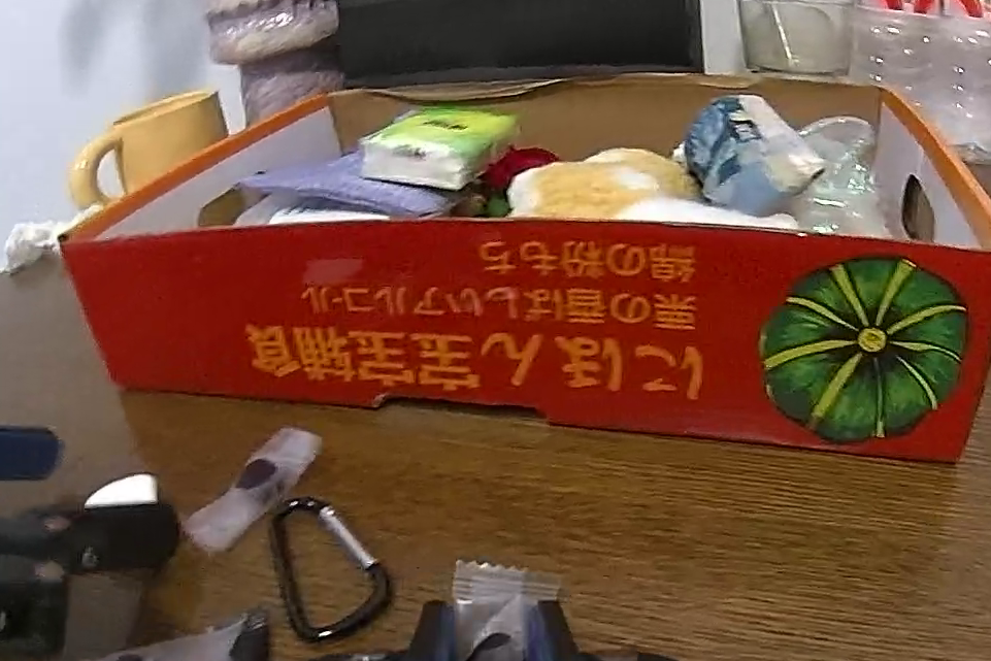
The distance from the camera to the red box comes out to 7 in.
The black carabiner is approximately 1 in in width.
